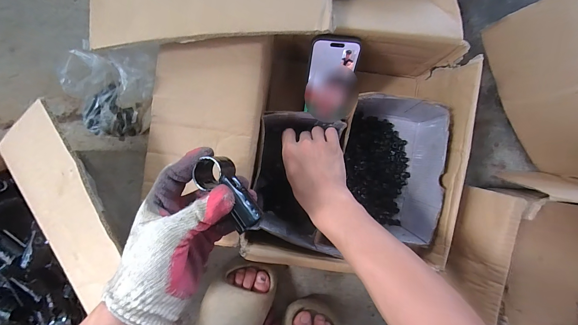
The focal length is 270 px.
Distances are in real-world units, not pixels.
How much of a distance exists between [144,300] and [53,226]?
0.662 feet

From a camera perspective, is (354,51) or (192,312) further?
(192,312)

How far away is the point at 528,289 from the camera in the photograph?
1.438 ft

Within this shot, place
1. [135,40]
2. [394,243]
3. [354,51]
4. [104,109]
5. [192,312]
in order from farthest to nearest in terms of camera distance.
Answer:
1. [192,312]
2. [104,109]
3. [354,51]
4. [135,40]
5. [394,243]

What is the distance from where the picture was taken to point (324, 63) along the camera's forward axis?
1.299 ft

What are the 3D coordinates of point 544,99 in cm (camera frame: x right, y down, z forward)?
(44.3, -11.0, 46.8)

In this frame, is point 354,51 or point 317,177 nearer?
point 317,177

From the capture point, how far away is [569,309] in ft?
1.451

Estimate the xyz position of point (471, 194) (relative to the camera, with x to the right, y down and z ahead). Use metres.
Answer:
(0.289, 0.050, 0.426)

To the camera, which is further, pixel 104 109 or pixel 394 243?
pixel 104 109

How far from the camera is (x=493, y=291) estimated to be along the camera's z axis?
1.247ft

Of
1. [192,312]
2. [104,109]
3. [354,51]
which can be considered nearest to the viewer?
[354,51]

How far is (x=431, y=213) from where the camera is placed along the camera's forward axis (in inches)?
15.73

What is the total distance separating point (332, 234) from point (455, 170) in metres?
0.214

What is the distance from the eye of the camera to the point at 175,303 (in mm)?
241

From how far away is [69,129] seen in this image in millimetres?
484

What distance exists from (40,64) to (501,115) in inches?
33.66

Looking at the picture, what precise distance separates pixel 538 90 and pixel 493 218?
0.260 meters

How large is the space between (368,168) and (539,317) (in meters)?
0.365

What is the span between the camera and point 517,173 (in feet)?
1.655

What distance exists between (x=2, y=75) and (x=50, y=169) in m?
0.328

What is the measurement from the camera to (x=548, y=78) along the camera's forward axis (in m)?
0.452

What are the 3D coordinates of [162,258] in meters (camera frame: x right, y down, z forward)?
(-0.104, 0.079, 0.221)
